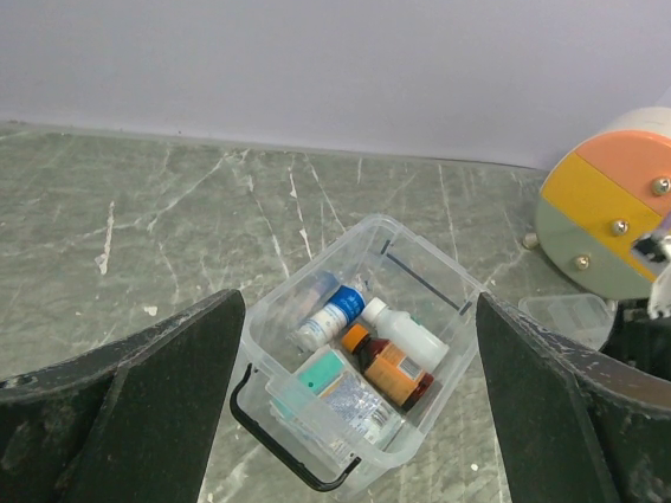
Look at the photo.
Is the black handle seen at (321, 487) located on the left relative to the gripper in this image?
Yep
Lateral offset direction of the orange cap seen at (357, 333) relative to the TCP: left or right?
Left
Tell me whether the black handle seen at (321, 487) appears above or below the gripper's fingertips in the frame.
Below
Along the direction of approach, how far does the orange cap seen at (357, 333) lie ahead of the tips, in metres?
Approx. 0.162 m
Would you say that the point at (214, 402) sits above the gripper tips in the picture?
Nope
